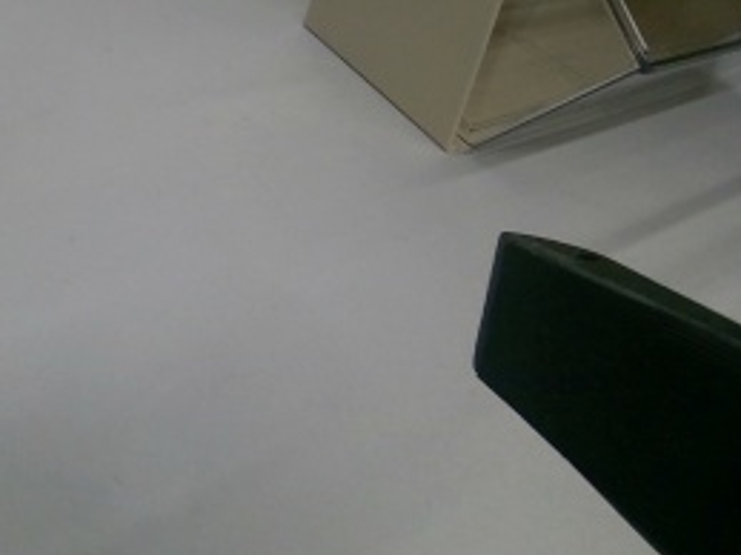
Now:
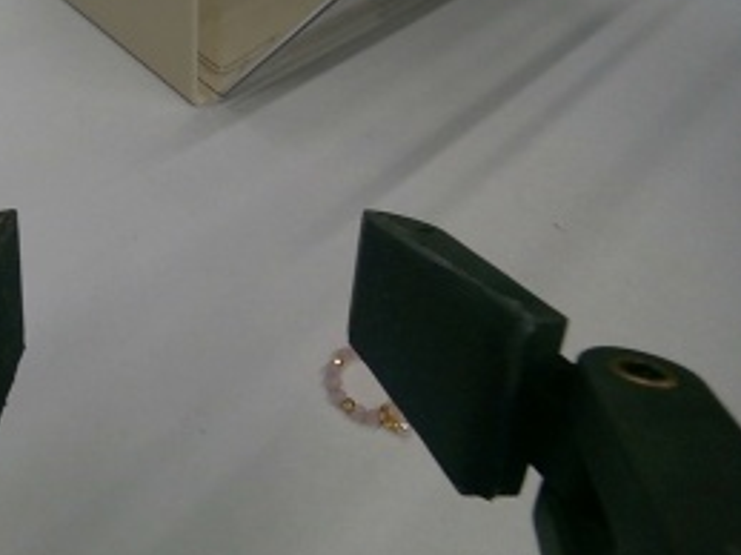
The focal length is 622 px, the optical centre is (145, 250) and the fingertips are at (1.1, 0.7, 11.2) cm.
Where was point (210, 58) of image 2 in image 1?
[462, 116]
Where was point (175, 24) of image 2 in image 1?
[450, 80]
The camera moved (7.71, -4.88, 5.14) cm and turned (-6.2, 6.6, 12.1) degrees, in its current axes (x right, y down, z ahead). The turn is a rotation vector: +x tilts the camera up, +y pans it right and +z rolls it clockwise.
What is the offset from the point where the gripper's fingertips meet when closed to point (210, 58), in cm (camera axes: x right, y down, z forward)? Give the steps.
In image 1: (462, 116)
Lens distortion: small
Without the rotation = (462, 116) rotated by (6.2, -6.6, -12.1) degrees = (345, -4)
Shift in x = 345 - 210 = 135 px
Pixels from centre = 345 - 145 = 200 px
Depth = (focal length * move right - pixels from centre * move ahead) / shift = (622 * 7.71 - 200 * 5.14) / 135 = (4795.62 - 1028) / 135 = 3767.62 / 135 = 27.9 cm
Right of the camera = (x - centre x) * depth / focal length = (210 - 145) * 27.9 / 622 = 2.9 cm
Down from the camera = (y - centre y) * depth / focal length = (58 - 250) * 27.9 / 622 = -8.6 cm
From the fingertips = (right, down, depth) - fingertips = (2.9, -8.6, 27.9) - (1.1, 0.7, 11.2) = (1.8, -9.3, 16.7) cm
If I closed now, would that point be between the fingertips? no
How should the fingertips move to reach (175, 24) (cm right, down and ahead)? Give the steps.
In image 1: (450, 80)
Lens distortion: small
Without the rotation = (450, 80) rotated by (6.2, -6.6, -12.1) degrees = (328, -38)
Shift in x = 328 - 175 = 153 px
Pixels from centre = 328 - 145 = 183 px
Depth = (focal length * move right - pixels from centre * move ahead) / shift = (622 * 7.71 - 183 * 5.14) / 153 = (4795.62 - 940.62) / 153 = 3855 / 153 = 25.2 cm
Right of the camera = (x - centre x) * depth / focal length = (175 - 145) * 25.2 / 622 = 1.2 cm
Down from the camera = (y - centre y) * depth / focal length = (24 - 250) * 25.2 / 622 = -9.2 cm
From the fingertips = (right, down, depth) - fingertips = (1.2, -9.2, 25.2) - (1.1, 0.7, 11.2) = (0.1, -9.9, 14.0) cm
If I closed now, would that point be between the fingertips? no
